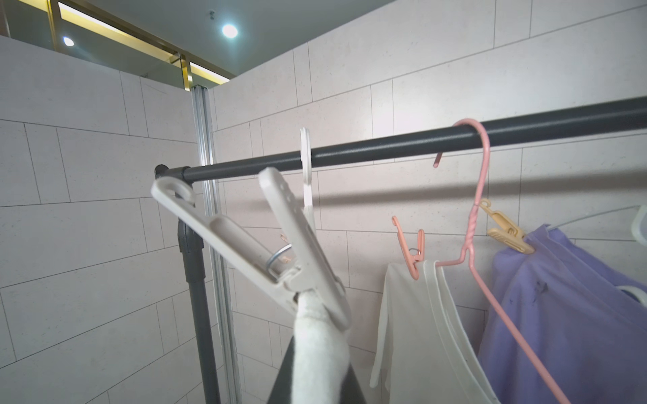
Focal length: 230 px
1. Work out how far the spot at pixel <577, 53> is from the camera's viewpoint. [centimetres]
I'd say 27.5 centimetres.
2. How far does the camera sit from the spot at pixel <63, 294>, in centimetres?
42.9 centimetres, roughly.
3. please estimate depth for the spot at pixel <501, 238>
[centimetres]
26.2 centimetres from the camera.
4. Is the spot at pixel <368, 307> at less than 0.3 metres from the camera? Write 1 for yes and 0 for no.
0
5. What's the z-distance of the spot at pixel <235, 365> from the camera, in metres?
0.731 metres.
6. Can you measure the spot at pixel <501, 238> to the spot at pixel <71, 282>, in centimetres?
Around 71.8 centimetres.
